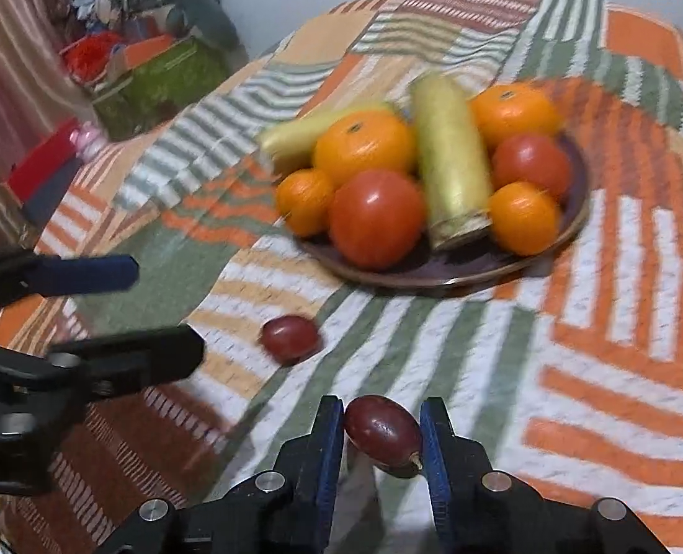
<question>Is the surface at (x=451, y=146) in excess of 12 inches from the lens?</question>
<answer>No</answer>
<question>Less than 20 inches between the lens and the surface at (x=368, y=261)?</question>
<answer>Yes</answer>
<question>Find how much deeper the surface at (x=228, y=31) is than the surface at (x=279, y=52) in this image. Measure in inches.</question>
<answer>31.1</answer>
